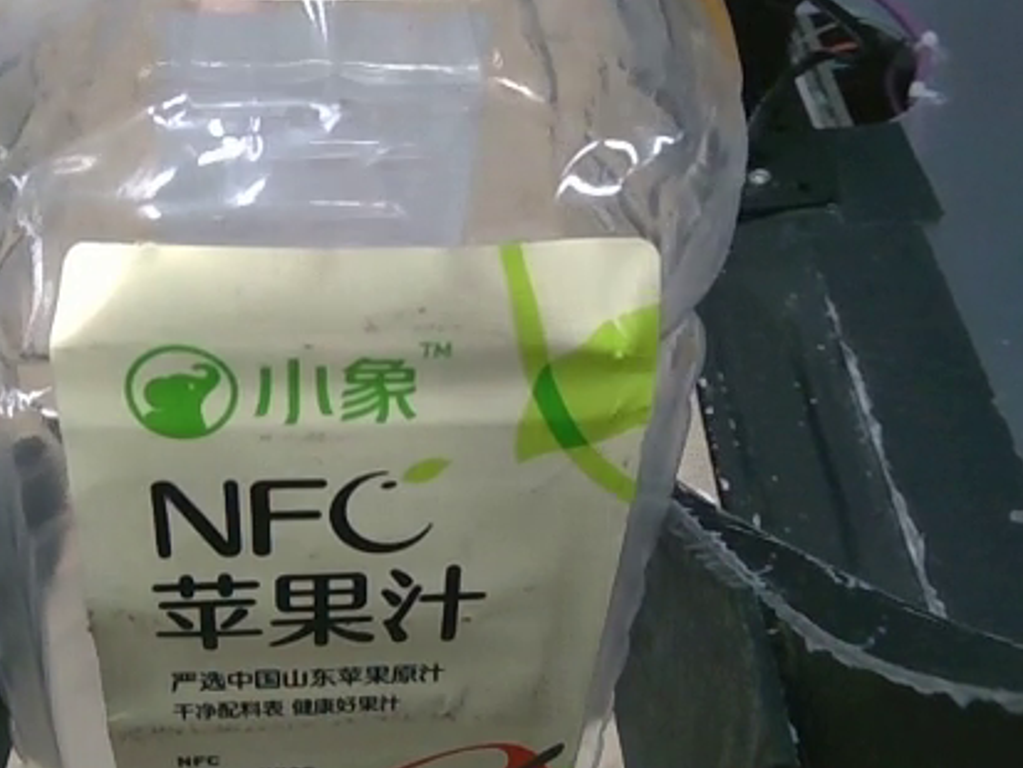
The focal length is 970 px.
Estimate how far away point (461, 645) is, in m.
0.10
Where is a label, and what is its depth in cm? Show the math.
Location: (355, 462)
Edges: (82, 564), (618, 564)
Size in the image = 618 − 82 = 536 px
True size ≈ 5.0 cm
Depth = focal length × true size / size in the image = 970 × 5.0 / 536 = 9.0 cm
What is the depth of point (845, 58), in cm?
50.5
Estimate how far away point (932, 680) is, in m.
0.06
